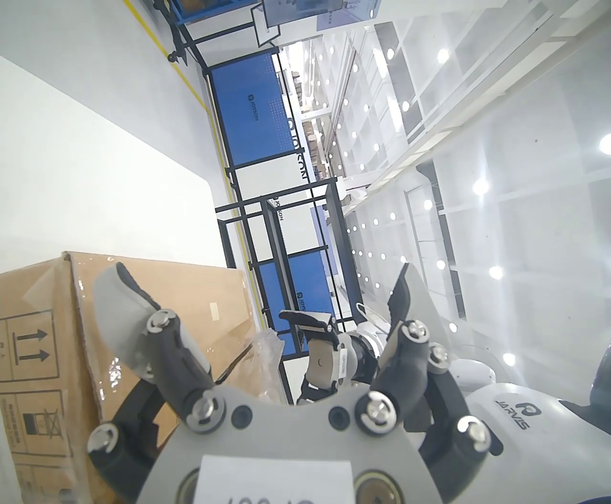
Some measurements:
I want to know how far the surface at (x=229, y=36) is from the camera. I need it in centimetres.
265.5 centimetres

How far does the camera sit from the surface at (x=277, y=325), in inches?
123.3 inches

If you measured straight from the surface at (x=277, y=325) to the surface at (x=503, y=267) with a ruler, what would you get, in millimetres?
4104 millimetres

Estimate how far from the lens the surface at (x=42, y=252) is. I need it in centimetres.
22.6 centimetres

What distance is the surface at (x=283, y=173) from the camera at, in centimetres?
316.8 centimetres

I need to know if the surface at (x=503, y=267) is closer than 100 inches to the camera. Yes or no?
no

